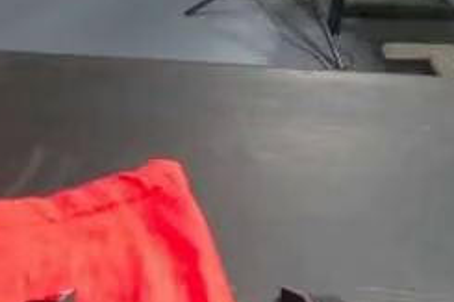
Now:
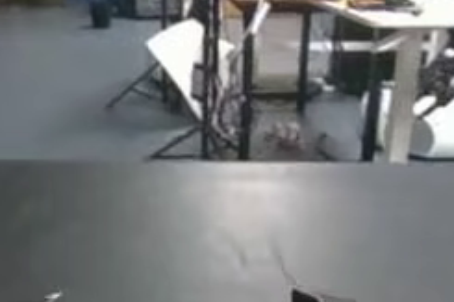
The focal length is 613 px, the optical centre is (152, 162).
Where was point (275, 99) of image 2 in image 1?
out of view
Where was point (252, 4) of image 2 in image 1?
out of view
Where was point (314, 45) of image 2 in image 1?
out of view
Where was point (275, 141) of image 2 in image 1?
out of view
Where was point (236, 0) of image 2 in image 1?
out of view
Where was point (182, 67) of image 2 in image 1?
out of view
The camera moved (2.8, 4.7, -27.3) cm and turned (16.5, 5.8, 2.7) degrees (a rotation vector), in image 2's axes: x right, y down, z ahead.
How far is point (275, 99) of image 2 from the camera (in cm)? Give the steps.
Same point in image 1: out of view, so can't triangulate
Estimated depth ≈ 346.4 cm
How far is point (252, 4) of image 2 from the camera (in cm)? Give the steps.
Same point in image 1: out of view, so can't triangulate
Estimated depth ≈ 211.2 cm
